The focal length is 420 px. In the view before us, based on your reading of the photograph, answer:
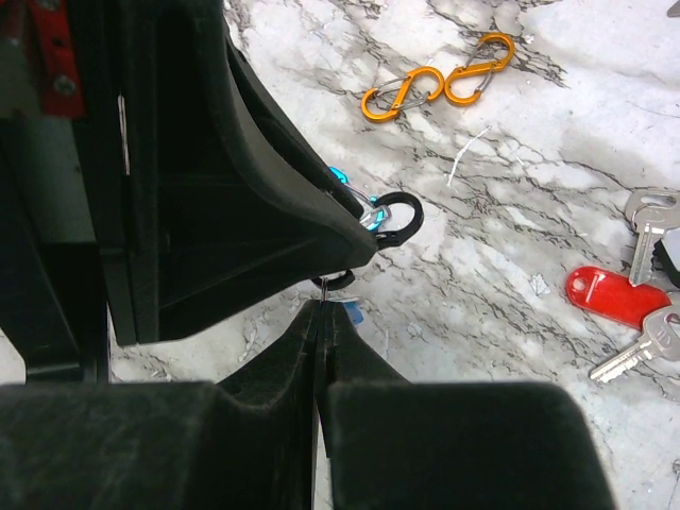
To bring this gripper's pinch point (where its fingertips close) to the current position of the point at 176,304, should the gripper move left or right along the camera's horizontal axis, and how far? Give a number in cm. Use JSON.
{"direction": "left", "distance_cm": 4.0}

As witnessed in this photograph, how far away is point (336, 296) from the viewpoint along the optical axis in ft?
0.763

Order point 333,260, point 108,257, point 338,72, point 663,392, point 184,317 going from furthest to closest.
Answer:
point 338,72 > point 663,392 > point 333,260 > point 184,317 > point 108,257

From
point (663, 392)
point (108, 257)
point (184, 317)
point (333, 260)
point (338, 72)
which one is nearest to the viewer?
point (108, 257)

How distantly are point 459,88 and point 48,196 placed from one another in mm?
234

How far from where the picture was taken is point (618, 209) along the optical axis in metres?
0.216

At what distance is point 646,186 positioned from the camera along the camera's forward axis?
0.216 metres

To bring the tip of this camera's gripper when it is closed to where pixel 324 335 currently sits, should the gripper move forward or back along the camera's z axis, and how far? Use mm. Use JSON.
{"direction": "back", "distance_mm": 42}

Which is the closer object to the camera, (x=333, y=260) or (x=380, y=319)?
(x=333, y=260)

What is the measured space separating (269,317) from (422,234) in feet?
0.320

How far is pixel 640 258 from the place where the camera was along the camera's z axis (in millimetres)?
202

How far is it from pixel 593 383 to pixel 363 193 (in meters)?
0.150

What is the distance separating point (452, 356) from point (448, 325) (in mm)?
16

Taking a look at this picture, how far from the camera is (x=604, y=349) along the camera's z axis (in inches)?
7.99

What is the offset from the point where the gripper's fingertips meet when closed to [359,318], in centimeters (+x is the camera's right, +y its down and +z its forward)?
(1.6, 1.5, 7.8)

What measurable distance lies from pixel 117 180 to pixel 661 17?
301 millimetres

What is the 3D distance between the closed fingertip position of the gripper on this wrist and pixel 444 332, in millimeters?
94

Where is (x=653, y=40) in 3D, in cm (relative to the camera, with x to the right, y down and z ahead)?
(17.5, -12.1, 23.2)

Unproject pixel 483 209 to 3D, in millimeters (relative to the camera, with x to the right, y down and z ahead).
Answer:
(78, -26, 229)

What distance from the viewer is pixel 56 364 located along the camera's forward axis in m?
0.093

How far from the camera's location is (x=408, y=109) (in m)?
0.250

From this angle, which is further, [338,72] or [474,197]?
[338,72]

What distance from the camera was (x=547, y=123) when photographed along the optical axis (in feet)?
0.763

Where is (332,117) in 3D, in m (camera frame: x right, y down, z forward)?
(-0.006, -0.086, 0.258)

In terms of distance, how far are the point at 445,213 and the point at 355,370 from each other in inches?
6.47

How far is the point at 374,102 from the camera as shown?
25.5cm
